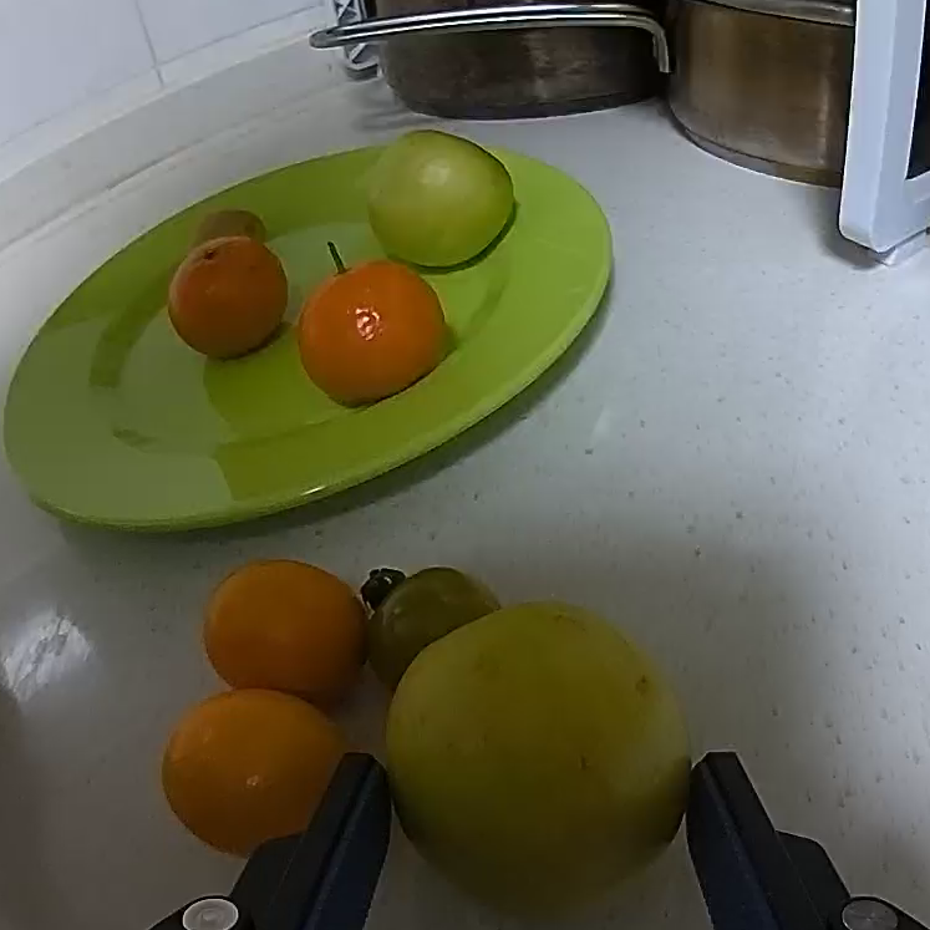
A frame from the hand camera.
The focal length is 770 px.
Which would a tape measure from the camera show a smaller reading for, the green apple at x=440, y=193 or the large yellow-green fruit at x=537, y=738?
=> the large yellow-green fruit
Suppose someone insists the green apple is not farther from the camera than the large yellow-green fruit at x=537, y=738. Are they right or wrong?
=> wrong
